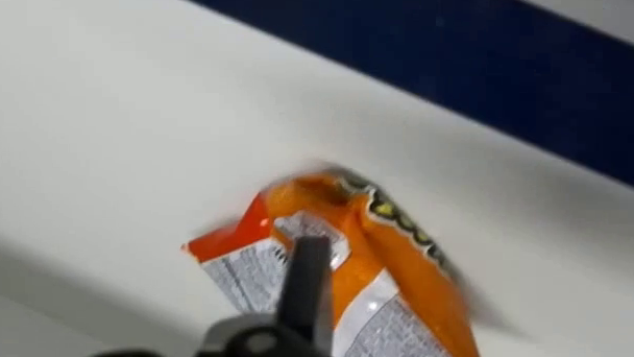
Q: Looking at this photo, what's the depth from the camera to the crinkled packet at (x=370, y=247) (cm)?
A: It's 29.4 centimetres away.
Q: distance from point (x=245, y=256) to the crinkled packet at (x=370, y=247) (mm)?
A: 66 millimetres
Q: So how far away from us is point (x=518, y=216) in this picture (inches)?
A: It's about 10.8 inches away.
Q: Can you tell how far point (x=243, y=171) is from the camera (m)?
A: Roughly 0.328 metres from the viewpoint.
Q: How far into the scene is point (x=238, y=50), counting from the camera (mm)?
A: About 274 millimetres.
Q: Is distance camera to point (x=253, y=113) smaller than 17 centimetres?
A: No.
